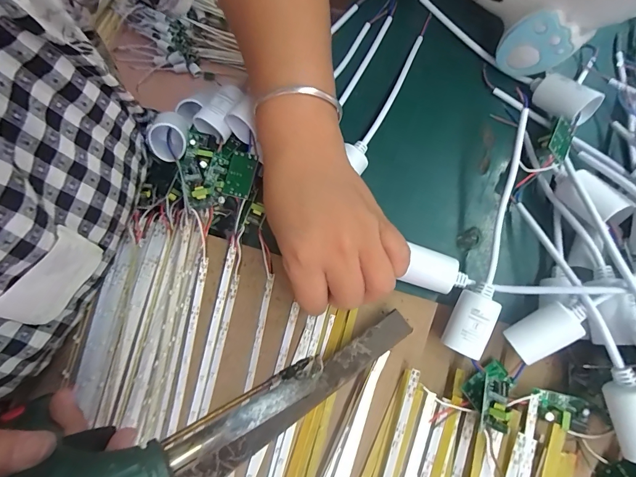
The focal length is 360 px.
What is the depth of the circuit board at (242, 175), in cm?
28.5
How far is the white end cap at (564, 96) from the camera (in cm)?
30.5
